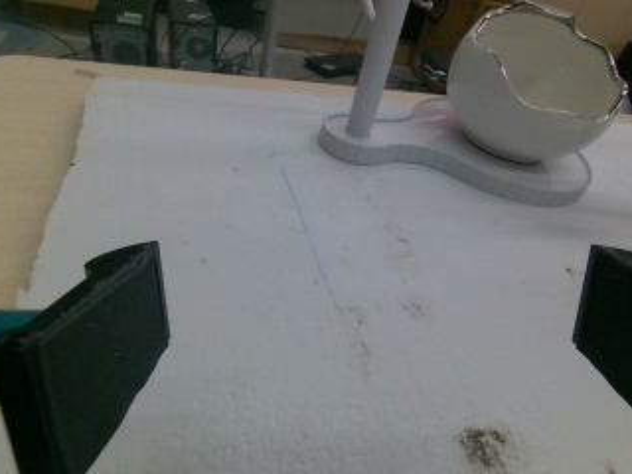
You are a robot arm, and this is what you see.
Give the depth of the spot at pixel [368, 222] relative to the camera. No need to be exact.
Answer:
~275 mm.
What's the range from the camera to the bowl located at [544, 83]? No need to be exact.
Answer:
~385 mm.
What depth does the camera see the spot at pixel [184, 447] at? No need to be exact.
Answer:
~154 mm.
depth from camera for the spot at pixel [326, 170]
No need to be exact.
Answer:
~312 mm.
